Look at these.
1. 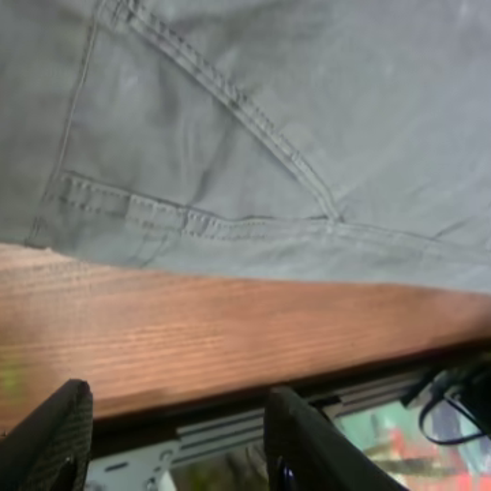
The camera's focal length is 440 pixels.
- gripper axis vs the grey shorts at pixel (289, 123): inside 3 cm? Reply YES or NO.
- NO.
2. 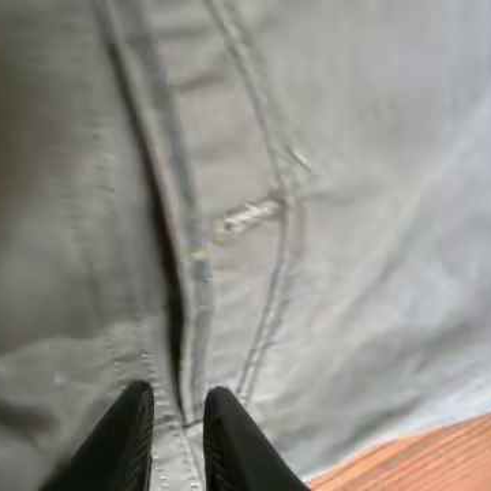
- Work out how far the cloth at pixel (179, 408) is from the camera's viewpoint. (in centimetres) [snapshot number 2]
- 15.4 cm.
